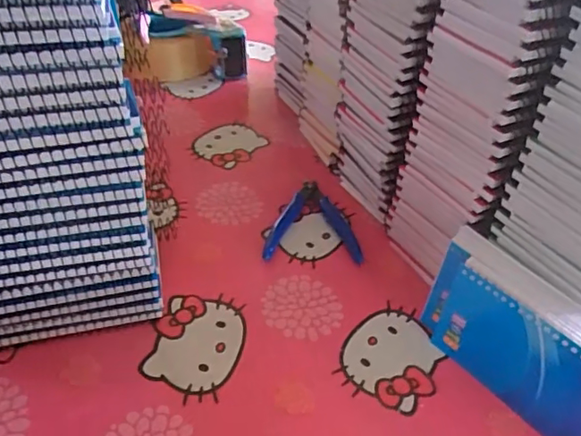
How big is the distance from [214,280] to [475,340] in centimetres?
21.1

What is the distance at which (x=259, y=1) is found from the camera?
1.001m

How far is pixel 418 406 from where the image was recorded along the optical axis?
1.253 ft

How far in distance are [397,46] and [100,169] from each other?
0.243 m

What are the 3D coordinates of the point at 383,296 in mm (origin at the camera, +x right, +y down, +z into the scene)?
(77, 65, 459)

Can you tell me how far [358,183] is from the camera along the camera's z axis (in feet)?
1.820

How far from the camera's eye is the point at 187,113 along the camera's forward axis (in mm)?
683

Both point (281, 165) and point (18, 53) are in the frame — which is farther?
point (281, 165)

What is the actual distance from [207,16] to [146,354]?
18.49 inches

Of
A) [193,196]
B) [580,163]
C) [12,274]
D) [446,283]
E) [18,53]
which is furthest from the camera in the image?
[193,196]

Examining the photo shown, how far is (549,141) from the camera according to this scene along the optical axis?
1.143 ft

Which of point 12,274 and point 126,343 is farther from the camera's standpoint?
point 126,343

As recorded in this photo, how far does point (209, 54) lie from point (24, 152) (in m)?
0.457

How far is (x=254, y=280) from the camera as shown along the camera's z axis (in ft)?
1.532

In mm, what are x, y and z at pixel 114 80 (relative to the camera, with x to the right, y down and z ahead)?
(-95, -74, 308)

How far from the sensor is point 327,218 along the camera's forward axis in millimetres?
535

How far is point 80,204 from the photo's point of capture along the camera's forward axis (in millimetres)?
355

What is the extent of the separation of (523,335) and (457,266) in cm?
6.4

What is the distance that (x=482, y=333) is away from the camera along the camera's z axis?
0.384 m

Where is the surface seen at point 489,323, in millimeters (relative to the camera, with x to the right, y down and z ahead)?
(136, 72, 376)

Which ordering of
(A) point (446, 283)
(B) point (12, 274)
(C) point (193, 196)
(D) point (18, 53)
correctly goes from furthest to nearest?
(C) point (193, 196) → (A) point (446, 283) → (B) point (12, 274) → (D) point (18, 53)

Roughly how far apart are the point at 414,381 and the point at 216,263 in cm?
19.3

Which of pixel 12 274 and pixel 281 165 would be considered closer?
pixel 12 274
